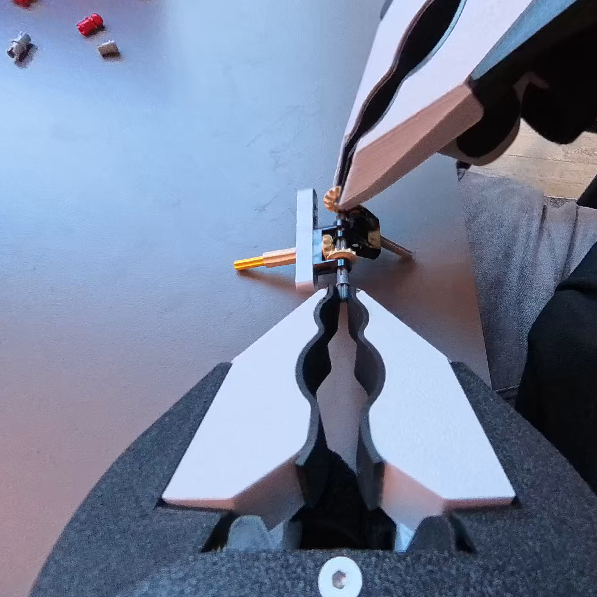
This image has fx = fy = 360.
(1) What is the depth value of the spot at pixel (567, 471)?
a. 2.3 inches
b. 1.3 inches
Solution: a.
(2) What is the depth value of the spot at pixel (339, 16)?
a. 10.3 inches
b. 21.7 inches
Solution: a.
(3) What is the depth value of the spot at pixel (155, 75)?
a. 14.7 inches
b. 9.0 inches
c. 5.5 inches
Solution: b.
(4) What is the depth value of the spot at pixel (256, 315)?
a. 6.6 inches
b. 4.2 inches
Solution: a.
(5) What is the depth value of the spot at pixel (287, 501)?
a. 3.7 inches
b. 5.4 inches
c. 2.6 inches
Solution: c.
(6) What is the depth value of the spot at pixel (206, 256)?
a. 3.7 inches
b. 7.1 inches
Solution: b.
